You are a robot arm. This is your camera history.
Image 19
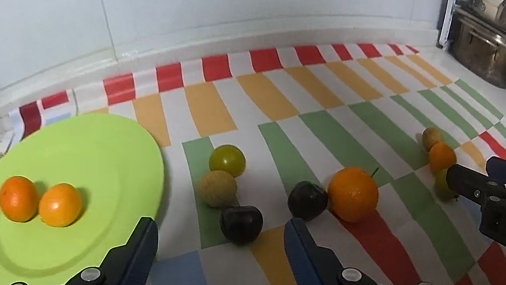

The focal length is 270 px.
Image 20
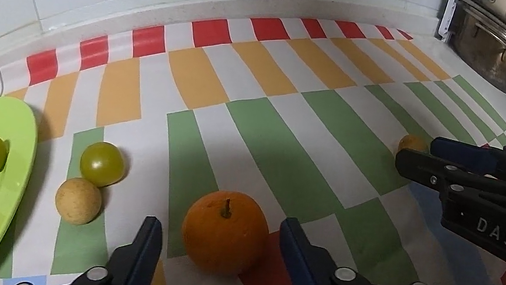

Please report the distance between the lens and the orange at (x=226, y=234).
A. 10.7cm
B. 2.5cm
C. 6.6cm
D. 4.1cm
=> A.
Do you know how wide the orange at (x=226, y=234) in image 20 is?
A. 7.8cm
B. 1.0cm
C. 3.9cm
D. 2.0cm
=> C.
